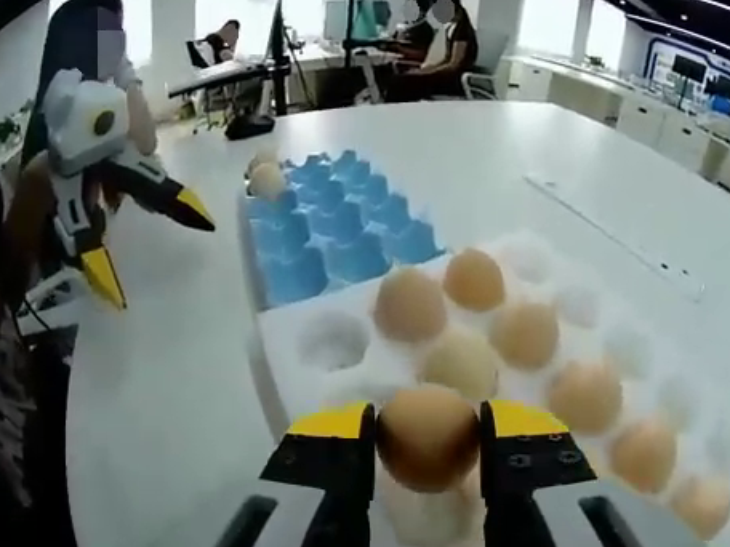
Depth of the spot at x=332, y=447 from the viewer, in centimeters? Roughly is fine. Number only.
8
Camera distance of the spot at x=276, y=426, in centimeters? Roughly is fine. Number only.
18
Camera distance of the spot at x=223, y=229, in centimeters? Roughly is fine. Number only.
34
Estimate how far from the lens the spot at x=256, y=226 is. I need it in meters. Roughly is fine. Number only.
0.27
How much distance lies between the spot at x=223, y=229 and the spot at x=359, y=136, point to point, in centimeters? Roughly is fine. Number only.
32
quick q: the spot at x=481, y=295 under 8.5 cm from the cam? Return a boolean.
false
